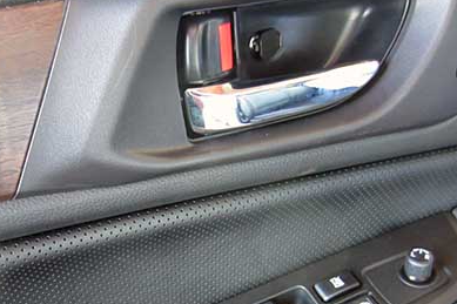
How far away from the viewer does the silver door release lever sit, in centimeters? Roughly is fine. Write numbers in words.

Fifty-nine centimetres

If you stretched a string from the silver door release lever at pixel (271, 99) straight to the door lock switch at pixel (207, 47), how long would it be, in centimeters? Roughly is fine. Write numbers in words.

Five centimetres

depth check: the surface at (106, 112) beyond the surface at (303, 249)?

Nope

Distance from the surface at (106, 112) to the surface at (183, 295), in centimeters? Roughly is fine. Write numbers in words.

Thirteen centimetres

Let me know the depth of the door lock switch at pixel (207, 47). Give it in centimeters. Roughly is fine. Write numbers in words.

Fifty-seven centimetres

What's the camera depth reading for the surface at (183, 295), in centimeters? Roughly is fine. Write numbers in words.

Sixty-three centimetres

Find the distance between the surface at (48, 289) and the camera. Give it in centimeters. Roughly is fine. Write numbers in words.

Fifty-nine centimetres

